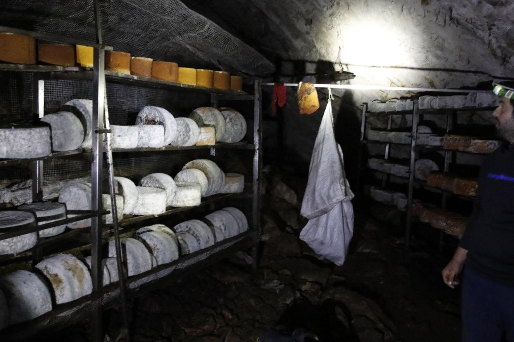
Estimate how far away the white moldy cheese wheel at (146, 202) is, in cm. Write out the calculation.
Opposite edges: (132, 209), (166, 209)
Actual span ≈ 29.9 cm
Apparent span = 166 - 132 = 34 px
Focal length ≈ 410 px
Depth = focal length * actual span / apparent span = 410 * 29.9 / 34 = 360.6 cm
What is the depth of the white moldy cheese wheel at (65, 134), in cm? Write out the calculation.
Opposite edges: (57, 112), (72, 150)
Actual span ≈ 29.0 cm
Apparent span = sqrt((72 - 57)^2 + (150 - 112)^2) = 41 px
Depth = focal length * actual span / apparent span = 410 * 29.0 / 41 = 290.0 cm
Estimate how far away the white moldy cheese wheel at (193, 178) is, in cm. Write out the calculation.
Opposite edges: (177, 172), (208, 187)
Actual span ≈ 35.7 cm
Apparent span = sqrt((208 - 177)^2 + (187 - 172)^2) = 34 px
Depth = focal length * actual span / apparent span = 410 * 35.7 / 34 = 430.5 cm
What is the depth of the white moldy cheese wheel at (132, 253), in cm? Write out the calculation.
Opposite edges: (108, 256), (151, 256)
Actual span ≈ 36.7 cm
Apparent span = 151 - 108 = 43 px
Depth = focal length * actual span / apparent span = 410 * 36.7 / 43 = 349.9 cm
